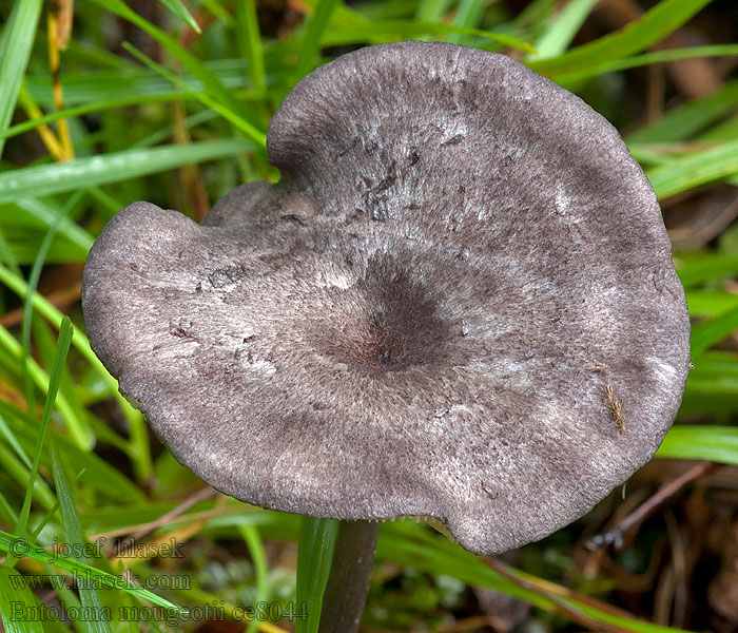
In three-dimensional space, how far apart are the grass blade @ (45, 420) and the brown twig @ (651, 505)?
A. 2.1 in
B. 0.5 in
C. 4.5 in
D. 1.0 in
A
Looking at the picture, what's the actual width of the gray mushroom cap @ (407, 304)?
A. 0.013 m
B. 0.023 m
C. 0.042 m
C
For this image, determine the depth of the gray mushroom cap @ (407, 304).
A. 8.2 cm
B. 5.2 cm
A
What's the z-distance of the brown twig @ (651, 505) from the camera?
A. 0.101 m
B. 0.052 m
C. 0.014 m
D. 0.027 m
A
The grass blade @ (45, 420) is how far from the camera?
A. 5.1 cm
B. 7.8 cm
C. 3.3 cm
B
